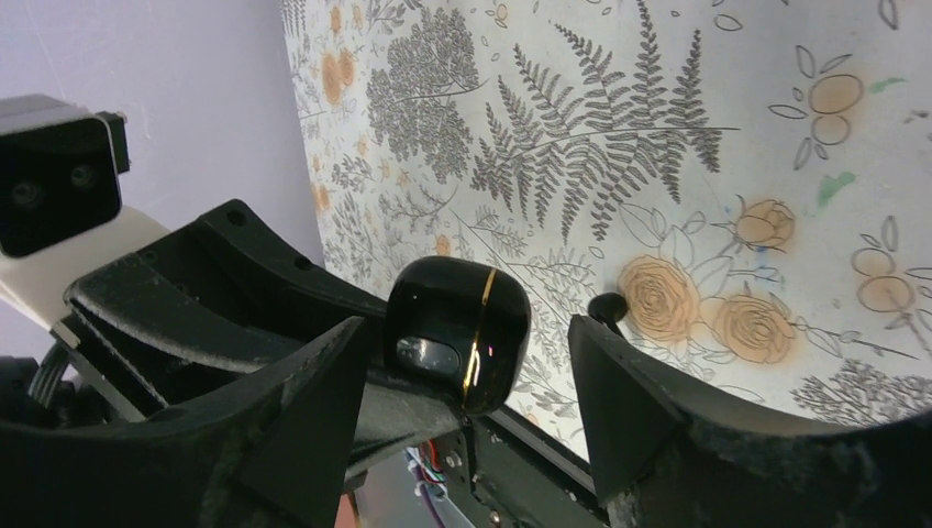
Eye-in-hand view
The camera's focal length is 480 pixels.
- object width the case at pixel (459, 347): 4.4 centimetres
- the earbud at pixel (608, 310)/the case at pixel (459, 347) farther from lens: the earbud
